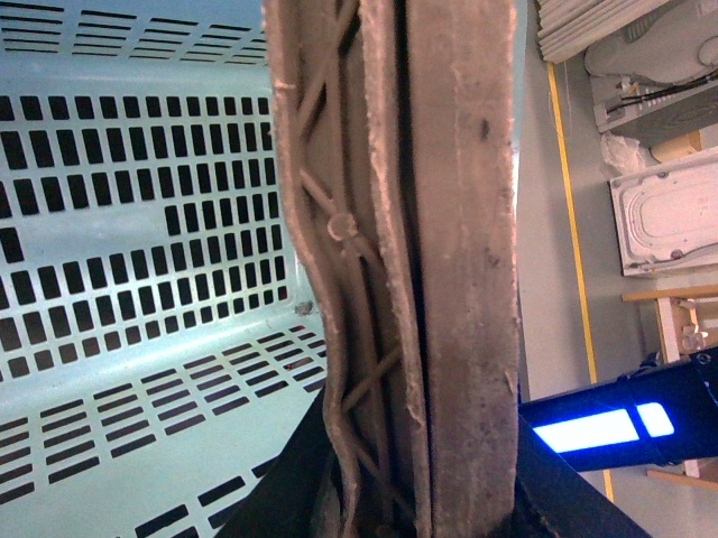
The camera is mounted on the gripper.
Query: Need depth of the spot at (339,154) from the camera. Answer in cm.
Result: 6.9 cm
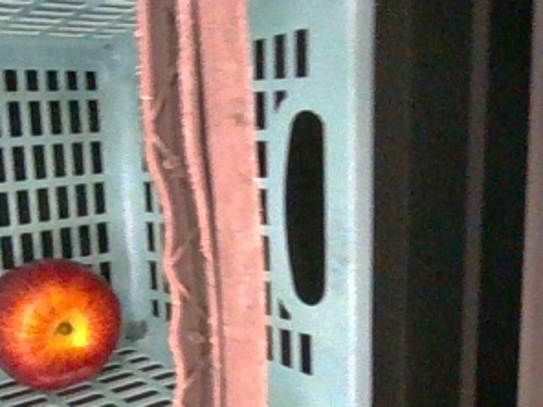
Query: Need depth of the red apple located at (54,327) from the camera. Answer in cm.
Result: 41.3 cm
